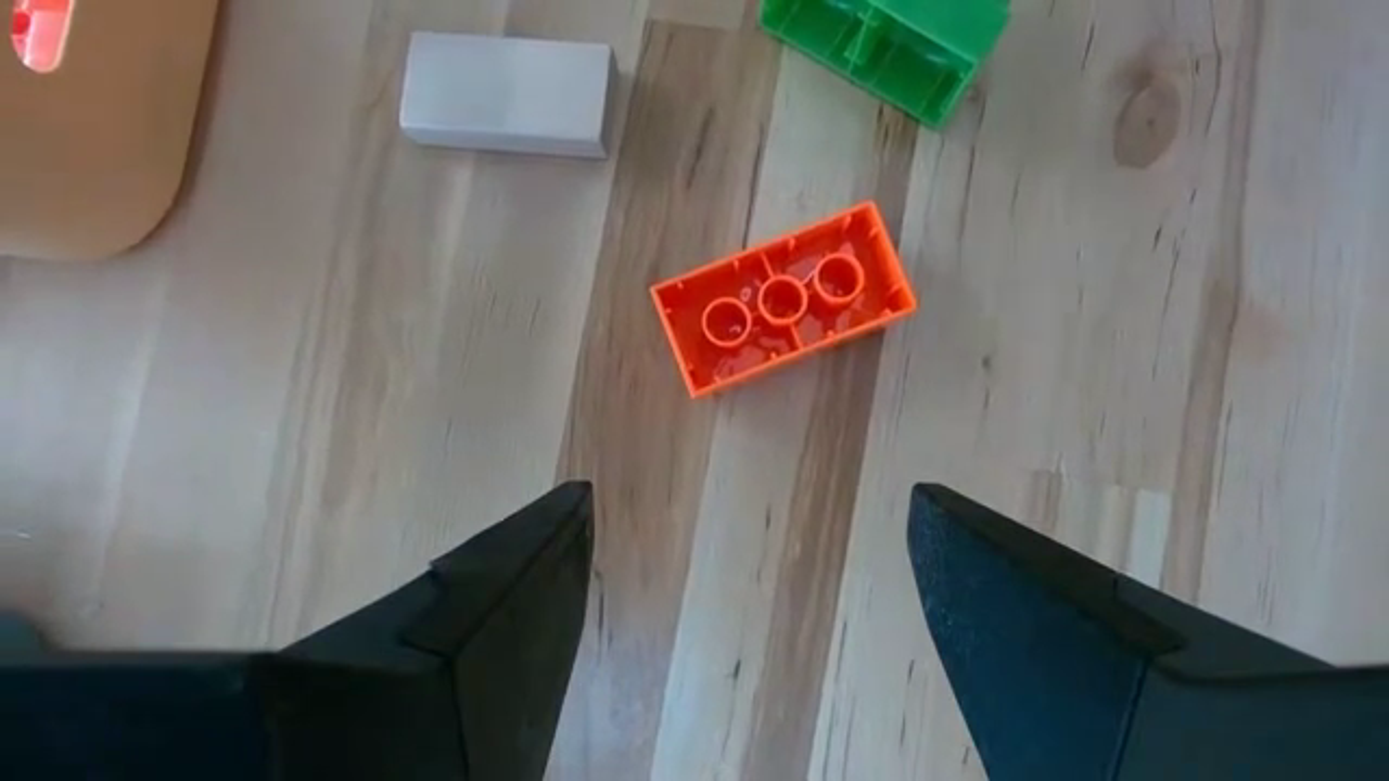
how wide is the red-orange block at (812, 289), more than 2cm? (yes/no)
Answer: yes
how big is the red-orange block at (812, 289) lengthwise
Answer: I make the red-orange block at (812, 289) about 6.4cm.
Give the depth of the white block at (504, 94) relative to the camera.
Answer: Its depth is about 20.2cm.
Depth reading at the bright green block at (871, 44)?
Answer: Maybe 20.0cm.
